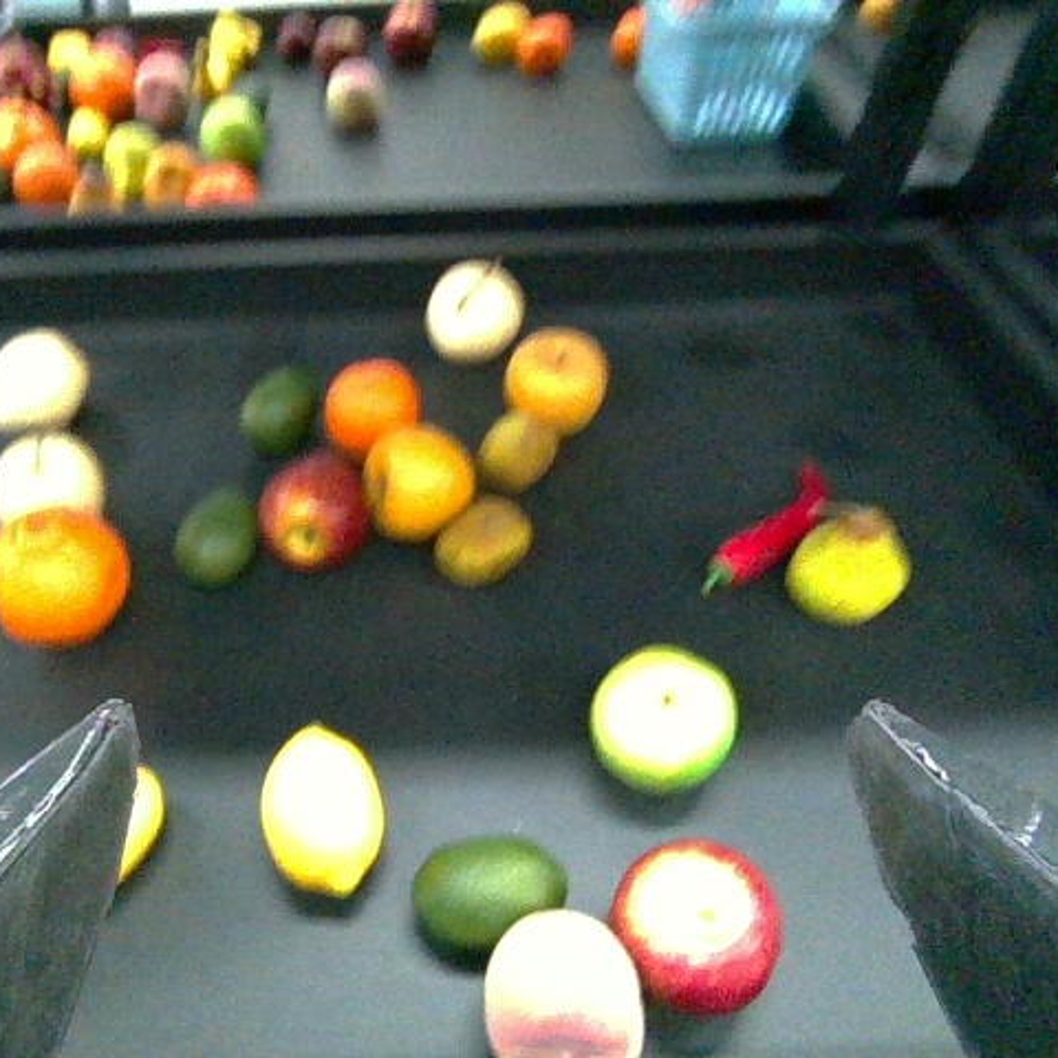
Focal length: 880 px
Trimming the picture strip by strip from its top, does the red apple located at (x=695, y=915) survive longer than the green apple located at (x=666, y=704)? yes
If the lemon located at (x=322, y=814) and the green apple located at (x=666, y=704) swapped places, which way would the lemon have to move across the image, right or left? right
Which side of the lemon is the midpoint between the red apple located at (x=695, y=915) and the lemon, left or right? right
